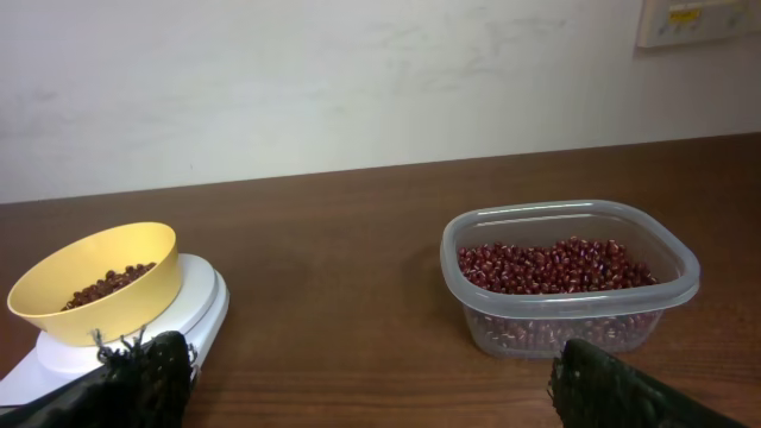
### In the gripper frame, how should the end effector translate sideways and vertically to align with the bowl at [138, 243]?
left by 22.8 centimetres, then down by 10.5 centimetres

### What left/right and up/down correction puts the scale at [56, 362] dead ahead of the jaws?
left by 24.2 centimetres, then down by 15.0 centimetres

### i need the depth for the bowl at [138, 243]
36.4 centimetres

